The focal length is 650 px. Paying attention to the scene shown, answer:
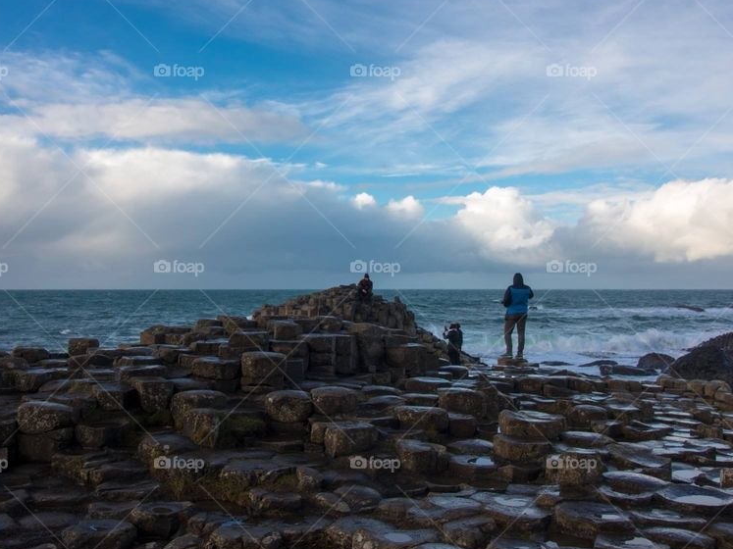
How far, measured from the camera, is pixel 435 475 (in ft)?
25.2

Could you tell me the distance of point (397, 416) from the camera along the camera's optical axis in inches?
354

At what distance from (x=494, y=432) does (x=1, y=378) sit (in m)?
7.63

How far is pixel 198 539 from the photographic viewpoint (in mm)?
5867

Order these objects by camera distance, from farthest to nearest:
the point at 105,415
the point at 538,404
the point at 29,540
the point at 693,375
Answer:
the point at 693,375 → the point at 538,404 → the point at 105,415 → the point at 29,540

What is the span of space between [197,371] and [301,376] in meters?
1.66

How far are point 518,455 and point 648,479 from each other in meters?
1.46

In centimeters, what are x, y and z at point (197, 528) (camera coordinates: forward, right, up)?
(614, -161, -243)

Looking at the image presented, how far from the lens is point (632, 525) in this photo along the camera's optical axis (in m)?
5.86

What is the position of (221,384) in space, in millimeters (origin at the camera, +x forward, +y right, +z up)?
(9706, -2177, -1659)

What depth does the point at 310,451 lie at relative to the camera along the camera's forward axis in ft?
26.9

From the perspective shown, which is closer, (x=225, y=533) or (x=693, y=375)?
(x=225, y=533)

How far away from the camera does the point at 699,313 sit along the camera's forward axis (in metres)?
68.2

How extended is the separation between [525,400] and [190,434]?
5968 millimetres

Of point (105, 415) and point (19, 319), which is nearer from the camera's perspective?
point (105, 415)

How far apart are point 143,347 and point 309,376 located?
129 inches

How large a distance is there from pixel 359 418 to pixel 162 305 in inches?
2946

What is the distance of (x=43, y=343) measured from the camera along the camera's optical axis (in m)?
36.0

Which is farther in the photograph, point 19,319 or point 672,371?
point 19,319

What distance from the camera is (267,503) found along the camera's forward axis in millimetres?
6487

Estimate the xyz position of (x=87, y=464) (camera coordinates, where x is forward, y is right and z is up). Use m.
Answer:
(7.57, -3.27, -2.23)

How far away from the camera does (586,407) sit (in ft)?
34.6

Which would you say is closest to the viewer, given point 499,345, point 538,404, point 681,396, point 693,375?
point 538,404
